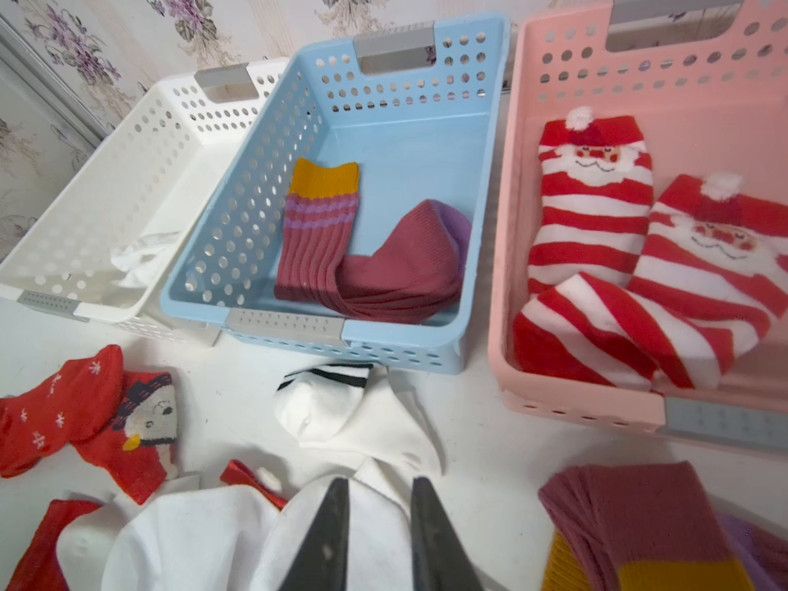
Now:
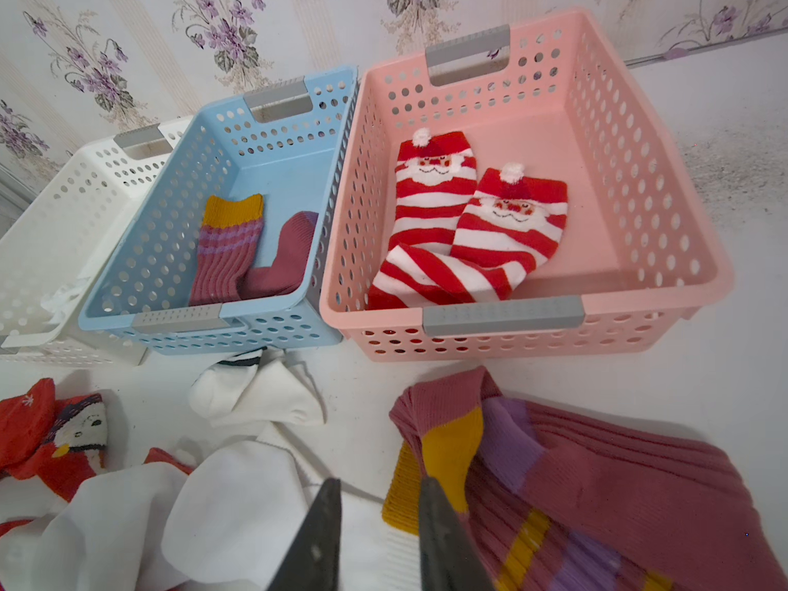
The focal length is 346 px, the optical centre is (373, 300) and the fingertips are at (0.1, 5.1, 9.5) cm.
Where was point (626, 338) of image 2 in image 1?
out of view
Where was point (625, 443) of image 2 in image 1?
out of view
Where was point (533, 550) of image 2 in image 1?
out of view
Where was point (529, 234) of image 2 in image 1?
[754, 280]
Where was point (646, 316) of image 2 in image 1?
out of view
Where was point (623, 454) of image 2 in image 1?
out of view
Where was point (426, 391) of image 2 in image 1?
[616, 490]
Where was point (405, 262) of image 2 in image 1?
[585, 298]
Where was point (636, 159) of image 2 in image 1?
out of view
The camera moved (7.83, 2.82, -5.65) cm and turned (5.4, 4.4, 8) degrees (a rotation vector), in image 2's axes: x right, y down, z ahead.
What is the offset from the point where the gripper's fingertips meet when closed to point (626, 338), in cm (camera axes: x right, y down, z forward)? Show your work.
Same point in image 1: out of view, so can't triangulate
Depth ≈ 21.0 cm
Right of the camera = (x − centre x) × depth ÷ focal length = (626 − 373) × 21.0 ÷ 346 = 15.4 cm
Down from the camera = (y − centre y) × depth ÷ focal length = (338 − 300) × 21.0 ÷ 346 = 2.3 cm
Offset = (right, down, depth) − fingertips = (15.4, 2.3, 21.0) − (0.1, 5.1, 9.5) = (15.3, -2.8, 11.5) cm
If I closed now, would that point be between the fingertips? no
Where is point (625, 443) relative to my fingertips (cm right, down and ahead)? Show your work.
Same point in image 1: out of view, so can't triangulate
Depth ≈ 19.0 cm
Right of the camera ≈ 13.9 cm
Down from the camera ≈ 7.4 cm
Offset = (right, down, depth) − fingertips = (13.9, 7.4, 19.0) − (0.1, 5.1, 9.5) = (13.8, 2.3, 9.5) cm
If I closed now, would that point be between the fingertips? no
